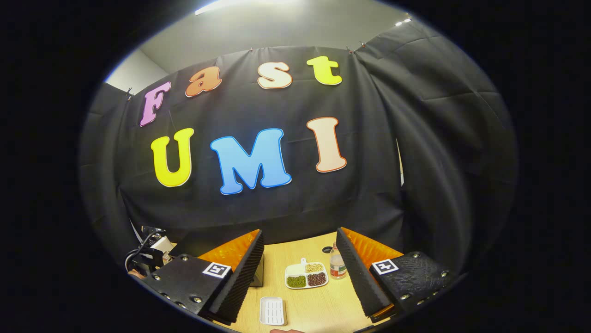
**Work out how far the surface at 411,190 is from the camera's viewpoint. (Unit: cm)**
60.9 cm

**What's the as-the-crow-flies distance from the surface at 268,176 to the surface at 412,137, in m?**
0.751 m

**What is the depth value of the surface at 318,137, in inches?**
27.4 in

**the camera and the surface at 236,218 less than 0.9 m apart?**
yep

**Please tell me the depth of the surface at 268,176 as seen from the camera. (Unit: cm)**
67.0 cm

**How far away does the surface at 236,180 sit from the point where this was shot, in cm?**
65.4 cm

